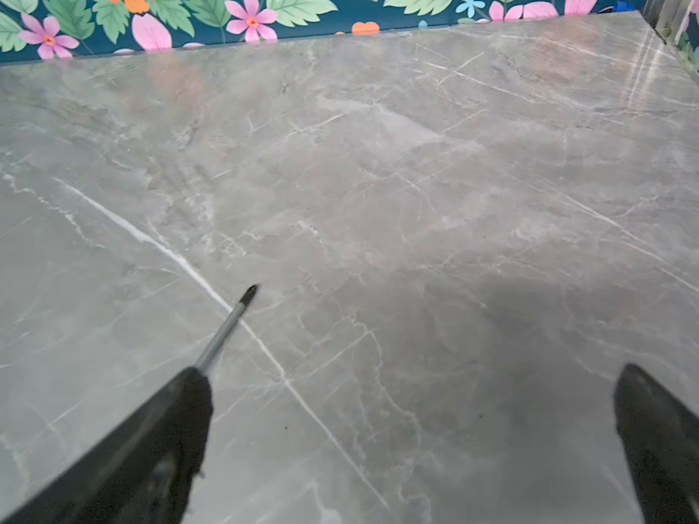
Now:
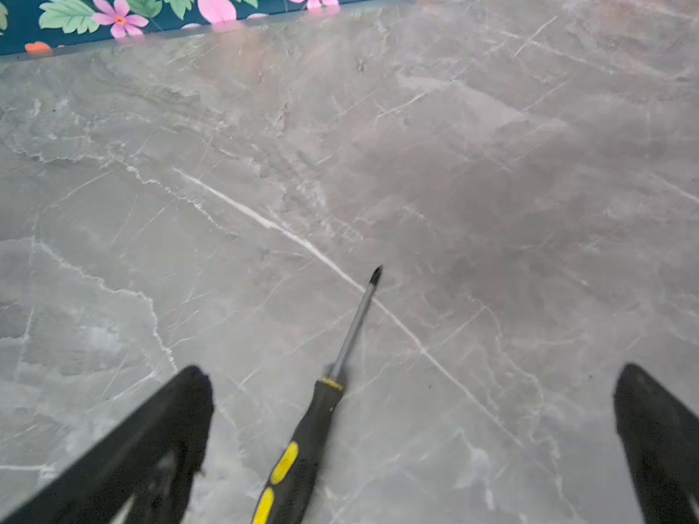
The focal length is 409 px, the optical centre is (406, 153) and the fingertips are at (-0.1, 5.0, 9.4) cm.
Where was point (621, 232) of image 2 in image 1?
[529, 253]
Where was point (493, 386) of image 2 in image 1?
[362, 427]
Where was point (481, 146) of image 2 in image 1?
[392, 165]
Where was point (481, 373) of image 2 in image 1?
[350, 411]
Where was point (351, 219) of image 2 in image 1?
[237, 233]
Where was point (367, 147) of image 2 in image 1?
[271, 163]
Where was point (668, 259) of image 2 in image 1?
[577, 282]
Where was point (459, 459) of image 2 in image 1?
[305, 523]
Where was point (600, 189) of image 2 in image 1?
[510, 209]
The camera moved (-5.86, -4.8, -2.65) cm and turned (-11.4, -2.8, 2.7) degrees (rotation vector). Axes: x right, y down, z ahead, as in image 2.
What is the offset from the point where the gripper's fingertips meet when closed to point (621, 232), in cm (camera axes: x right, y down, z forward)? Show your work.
Match in image 1: (529, 253)
Lens distortion: small
Corrected for the turn = (529, 253) rotated by (11.4, 2.8, -2.7) degrees = (550, 164)
Disparity in x = 550 − 621 = -71 px
Pixels from centre = 550 − 406 = 144 px
Depth = (focal length × move right − pixels from centre × move ahead) ÷ disparity = (409 × (-5.86) − 144 × (-2.65)) ÷ (-71) = (-2396.74 − (-381.6)) ÷ (-71) = -2015.14 ÷ (-71) = 28.4 cm
Right of the camera ≈ 14.9 cm
Down from the camera ≈ 5.2 cm
Offset = (right, down, depth) − fingertips = (14.9, 5.2, 28.4) − (-0.1, 5.0, 9.4) = (15.0, 0.2, 19.0) cm
Would closing now pinch that exact spot? no
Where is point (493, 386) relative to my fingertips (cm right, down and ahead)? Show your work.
Match in image 1: (362, 427)
Lens distortion: small
Corrected for the turn = (362, 427) rotated by (11.4, 2.8, -2.7) degrees = (395, 322)
Disparity in x = 395 − 493 = -98 px
Pixels from centre = 395 − 406 = -11 px
Depth = (focal length × move right − pixels from centre × move ahead) ÷ disparity = (409 × (-5.86) − (-11) × (-2.65)) ÷ (-98) = (-2396.74 − 29.15) ÷ (-98) = -2425.89 ÷ (-98) = 24.8 cm
Right of the camera ≈ 5.3 cm
Down from the camera ≈ 13.3 cm
Offset = (right, down, depth) − fingertips = (5.3, 13.3, 24.8) − (-0.1, 5.0, 9.4) = (5.4, 8.3, 15.4) cm
Would closing now pinch that exact spot? no
